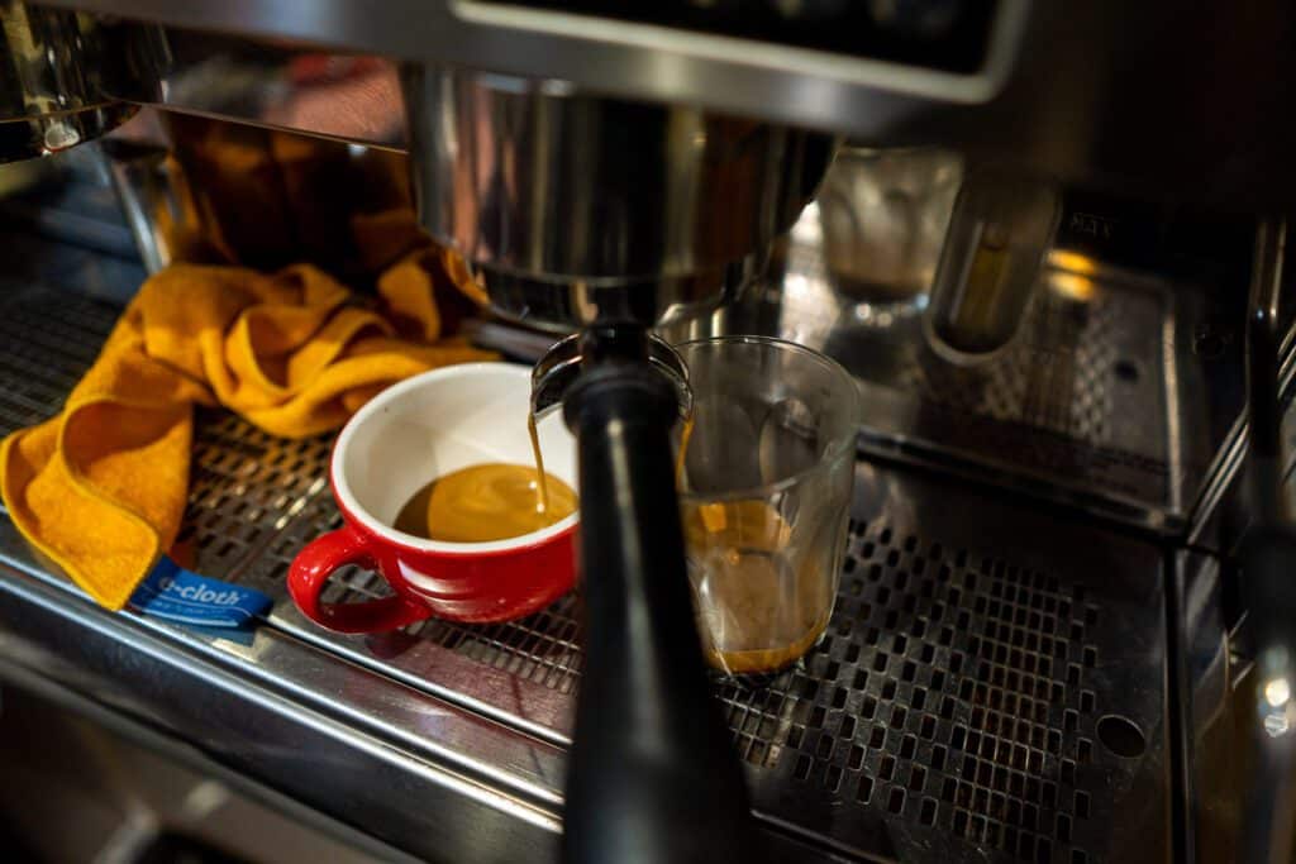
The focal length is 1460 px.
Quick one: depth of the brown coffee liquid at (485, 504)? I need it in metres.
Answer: 0.457 m
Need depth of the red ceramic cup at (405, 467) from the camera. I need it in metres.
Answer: 0.459 m
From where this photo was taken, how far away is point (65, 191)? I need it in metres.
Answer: 0.577 m
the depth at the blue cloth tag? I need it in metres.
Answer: 0.442 m
